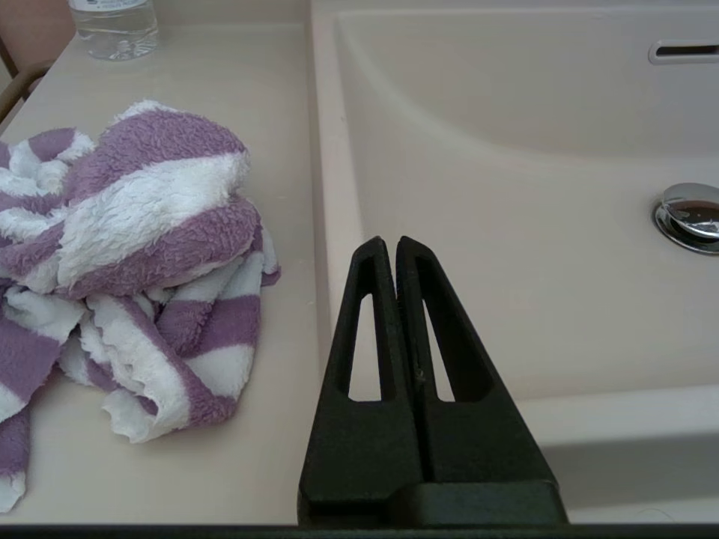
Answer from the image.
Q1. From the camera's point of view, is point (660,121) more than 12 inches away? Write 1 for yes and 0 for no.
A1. 1

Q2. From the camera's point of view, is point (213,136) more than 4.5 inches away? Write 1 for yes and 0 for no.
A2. 1

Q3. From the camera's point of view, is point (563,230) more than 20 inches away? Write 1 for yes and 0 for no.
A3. 0

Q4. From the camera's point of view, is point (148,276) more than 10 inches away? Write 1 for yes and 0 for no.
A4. 0

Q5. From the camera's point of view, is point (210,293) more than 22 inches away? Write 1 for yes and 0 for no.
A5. 0

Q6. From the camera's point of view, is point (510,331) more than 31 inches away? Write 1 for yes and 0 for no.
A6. 0

